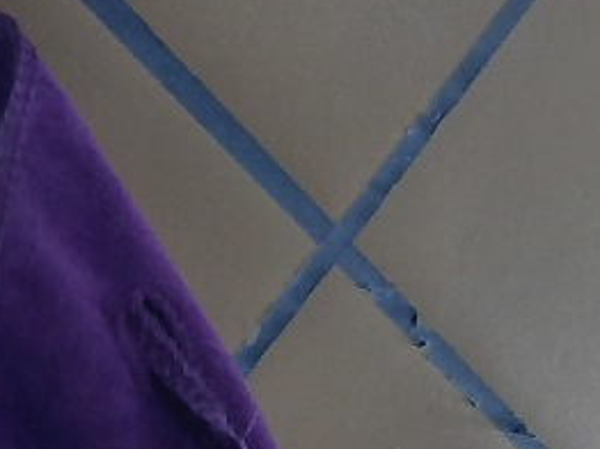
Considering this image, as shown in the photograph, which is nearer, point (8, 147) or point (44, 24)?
point (8, 147)

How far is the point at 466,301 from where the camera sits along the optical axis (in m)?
0.420

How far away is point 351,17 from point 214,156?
70mm

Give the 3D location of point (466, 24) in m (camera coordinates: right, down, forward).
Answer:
(0.062, -0.075, 0.398)

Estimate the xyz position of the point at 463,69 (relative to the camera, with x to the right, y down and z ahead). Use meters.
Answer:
(0.062, -0.058, 0.400)

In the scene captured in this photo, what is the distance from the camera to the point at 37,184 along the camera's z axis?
0.282 meters

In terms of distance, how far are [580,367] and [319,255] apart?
150 mm

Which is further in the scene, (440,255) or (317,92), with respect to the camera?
(440,255)

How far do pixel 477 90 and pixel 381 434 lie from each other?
0.450 feet

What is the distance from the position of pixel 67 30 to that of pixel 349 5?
100 millimetres

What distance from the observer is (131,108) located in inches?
13.29

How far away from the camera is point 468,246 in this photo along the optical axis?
0.416 metres

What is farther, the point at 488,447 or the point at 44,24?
the point at 488,447

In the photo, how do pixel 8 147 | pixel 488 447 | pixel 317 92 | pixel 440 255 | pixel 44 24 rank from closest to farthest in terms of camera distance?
1. pixel 8 147
2. pixel 44 24
3. pixel 317 92
4. pixel 440 255
5. pixel 488 447

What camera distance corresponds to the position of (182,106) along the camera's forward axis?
1.134ft

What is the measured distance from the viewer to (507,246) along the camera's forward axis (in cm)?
42.6

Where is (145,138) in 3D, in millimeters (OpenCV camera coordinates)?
(-48, -27, 341)

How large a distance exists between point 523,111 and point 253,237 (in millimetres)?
127

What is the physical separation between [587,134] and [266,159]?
15.1cm

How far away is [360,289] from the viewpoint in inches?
15.46

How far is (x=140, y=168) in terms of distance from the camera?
0.342 m

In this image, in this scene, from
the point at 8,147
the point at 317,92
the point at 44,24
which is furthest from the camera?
the point at 317,92

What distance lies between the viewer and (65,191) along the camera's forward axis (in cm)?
28.9
